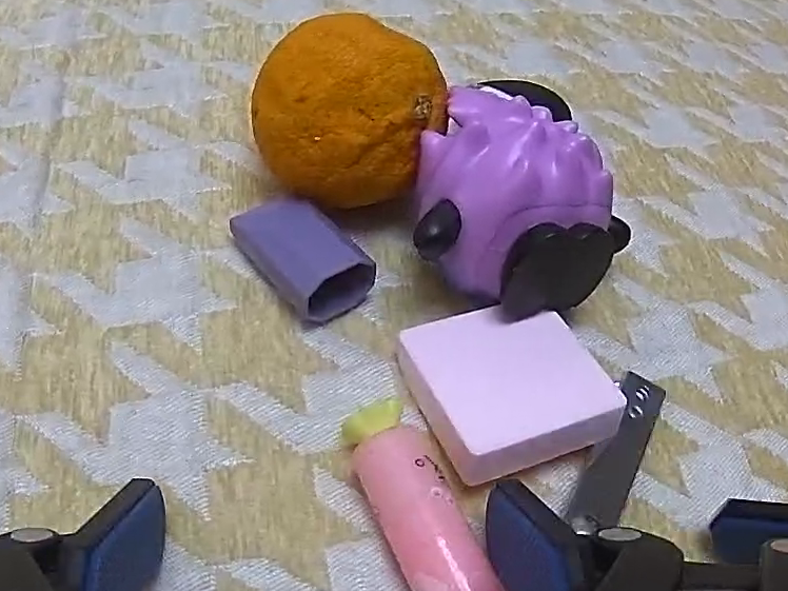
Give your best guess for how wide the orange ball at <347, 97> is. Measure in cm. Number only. 4.6
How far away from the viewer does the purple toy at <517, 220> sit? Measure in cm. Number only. 17.9
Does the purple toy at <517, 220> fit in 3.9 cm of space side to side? Nope.
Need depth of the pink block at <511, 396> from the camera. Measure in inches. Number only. 6.9
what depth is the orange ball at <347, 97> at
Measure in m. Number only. 0.189
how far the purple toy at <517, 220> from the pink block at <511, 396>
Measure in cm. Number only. 4.0
